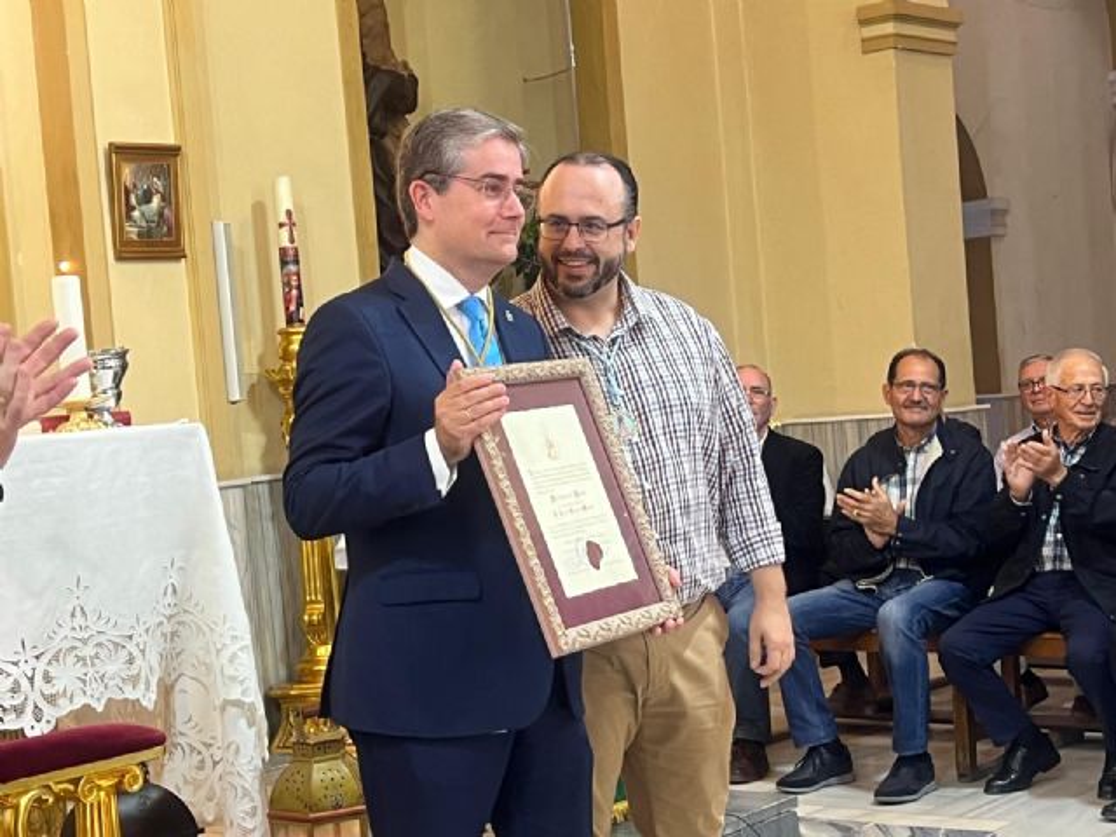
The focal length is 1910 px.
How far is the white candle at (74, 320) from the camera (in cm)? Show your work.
Opposite edges: (65, 274), (78, 401)
Real size: about 26.5 cm
Apparent size = sqrt((78 - 65)^2 + (401 - 274)^2) = 128 px
Distance from the camera = focal length * real size / apparent size = 1910 * 26.5 / 128 = 395.4 cm
